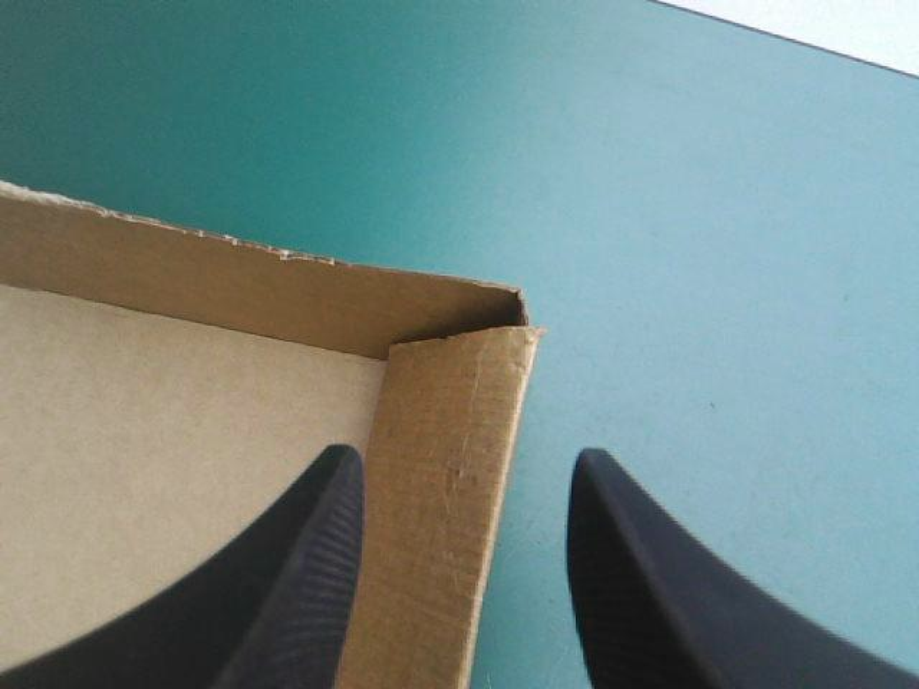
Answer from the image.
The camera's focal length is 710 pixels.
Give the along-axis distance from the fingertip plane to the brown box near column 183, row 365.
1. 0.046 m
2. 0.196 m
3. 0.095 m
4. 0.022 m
2
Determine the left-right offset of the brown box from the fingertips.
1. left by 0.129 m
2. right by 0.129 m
1
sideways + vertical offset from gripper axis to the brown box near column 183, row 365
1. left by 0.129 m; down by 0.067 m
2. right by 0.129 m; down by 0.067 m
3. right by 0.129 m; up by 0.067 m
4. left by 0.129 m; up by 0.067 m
1
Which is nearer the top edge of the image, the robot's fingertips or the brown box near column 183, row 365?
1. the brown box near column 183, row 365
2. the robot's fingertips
1
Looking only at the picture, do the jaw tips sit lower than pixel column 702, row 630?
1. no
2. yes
1
